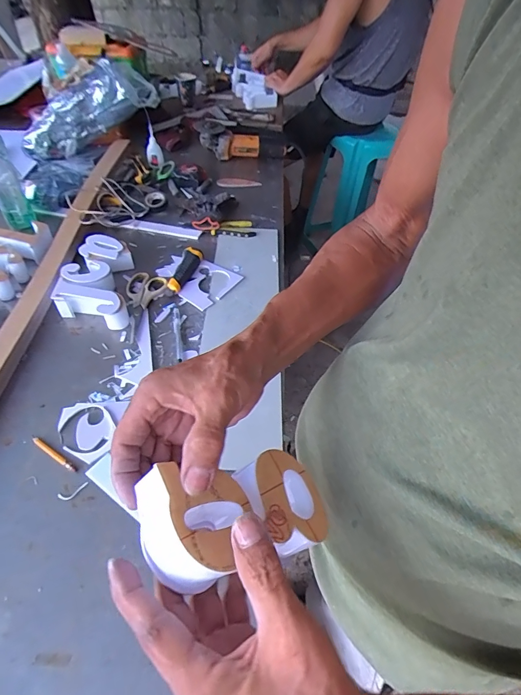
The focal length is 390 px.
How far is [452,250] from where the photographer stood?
0.23 m

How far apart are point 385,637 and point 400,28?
1.69 metres

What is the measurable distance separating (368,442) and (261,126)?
4.409 ft

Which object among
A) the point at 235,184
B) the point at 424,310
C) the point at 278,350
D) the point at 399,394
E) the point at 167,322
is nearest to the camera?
the point at 424,310

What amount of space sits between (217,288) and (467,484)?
0.61 meters

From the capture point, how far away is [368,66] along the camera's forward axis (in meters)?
1.35

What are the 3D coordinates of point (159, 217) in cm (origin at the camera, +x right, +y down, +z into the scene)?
(-24.8, -32.2, 95.2)

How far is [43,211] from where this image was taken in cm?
91.1

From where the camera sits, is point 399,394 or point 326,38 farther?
point 326,38

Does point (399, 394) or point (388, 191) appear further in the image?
point (388, 191)

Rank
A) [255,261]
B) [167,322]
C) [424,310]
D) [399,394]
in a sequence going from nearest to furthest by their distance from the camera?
[424,310] → [399,394] → [167,322] → [255,261]

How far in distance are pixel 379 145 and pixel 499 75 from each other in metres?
1.57

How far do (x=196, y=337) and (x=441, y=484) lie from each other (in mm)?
509

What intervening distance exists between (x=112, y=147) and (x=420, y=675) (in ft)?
4.28

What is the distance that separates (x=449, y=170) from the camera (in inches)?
9.61

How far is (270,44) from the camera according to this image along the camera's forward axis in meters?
1.66

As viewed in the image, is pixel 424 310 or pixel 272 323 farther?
pixel 272 323

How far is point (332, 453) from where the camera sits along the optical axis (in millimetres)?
318

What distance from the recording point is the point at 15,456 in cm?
53.3

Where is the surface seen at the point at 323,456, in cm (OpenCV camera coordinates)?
(5.4, 9.3, 32.9)

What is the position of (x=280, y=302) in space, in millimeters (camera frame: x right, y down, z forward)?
(18, -40, 346)

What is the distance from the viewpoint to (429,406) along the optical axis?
271mm

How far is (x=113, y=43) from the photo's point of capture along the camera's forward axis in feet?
4.10
